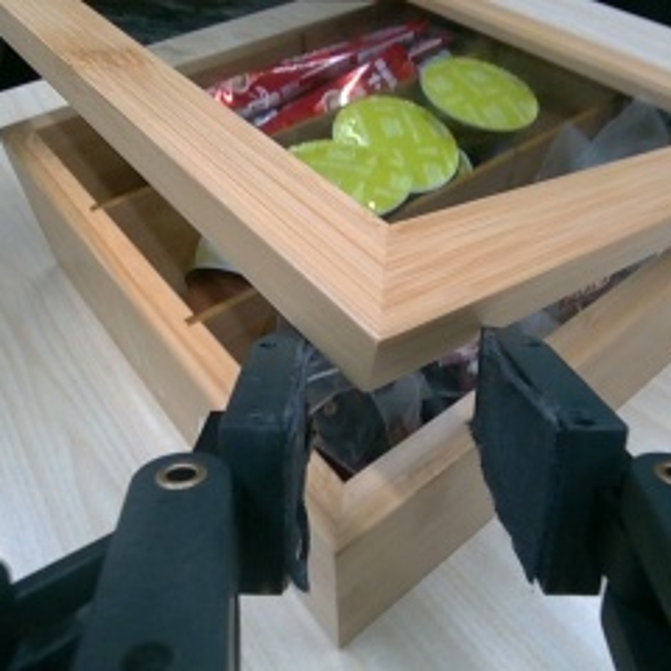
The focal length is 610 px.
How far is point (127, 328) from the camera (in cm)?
22.1
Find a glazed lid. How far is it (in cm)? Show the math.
Location: (473, 90)
Edges: (425, 67), (533, 121)
Size in pixels = sqrt((533 - 425)^2 + (121 - 67)^2) = 121 px
True size: about 5.3 cm
Depth = focal length * true size / size in pixels = 610 * 5.3 / 121 = 26.7 cm
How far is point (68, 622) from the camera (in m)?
0.06
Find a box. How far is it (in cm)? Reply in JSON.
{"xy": [199, 171], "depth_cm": 11.3}
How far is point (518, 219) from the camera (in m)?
0.12
